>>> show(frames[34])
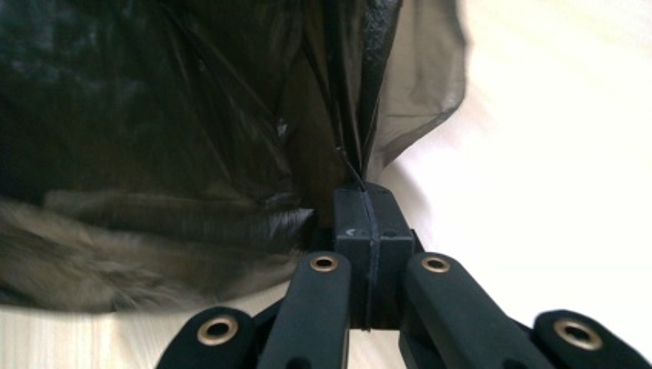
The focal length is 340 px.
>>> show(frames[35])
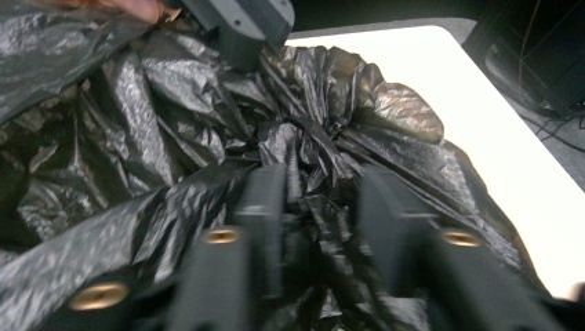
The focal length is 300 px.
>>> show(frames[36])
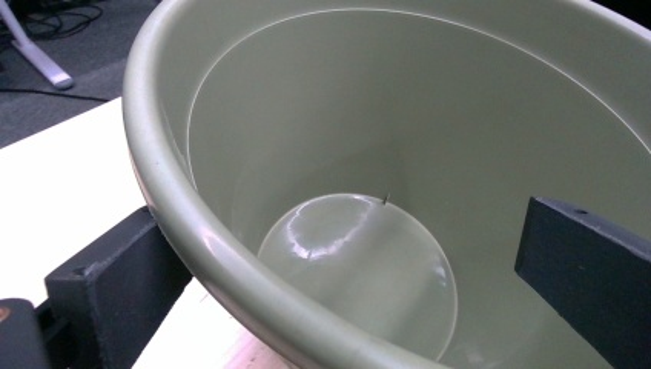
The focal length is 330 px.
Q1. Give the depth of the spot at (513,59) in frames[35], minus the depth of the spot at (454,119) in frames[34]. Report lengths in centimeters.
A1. 113.1

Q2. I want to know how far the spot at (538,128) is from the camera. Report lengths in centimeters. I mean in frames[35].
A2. 136.4

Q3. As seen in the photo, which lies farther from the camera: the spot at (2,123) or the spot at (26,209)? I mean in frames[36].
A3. spot at (2,123)

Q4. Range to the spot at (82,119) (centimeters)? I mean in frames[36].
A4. 35.7

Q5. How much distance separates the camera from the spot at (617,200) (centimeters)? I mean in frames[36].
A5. 13.8

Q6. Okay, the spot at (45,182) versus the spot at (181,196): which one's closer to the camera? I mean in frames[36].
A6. spot at (181,196)

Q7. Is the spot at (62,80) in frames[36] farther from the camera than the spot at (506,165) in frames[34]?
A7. yes

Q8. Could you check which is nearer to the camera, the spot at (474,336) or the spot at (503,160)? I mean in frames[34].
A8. spot at (474,336)

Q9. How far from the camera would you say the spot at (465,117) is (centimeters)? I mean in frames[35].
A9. 40.8

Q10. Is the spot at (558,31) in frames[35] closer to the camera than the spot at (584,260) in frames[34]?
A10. no

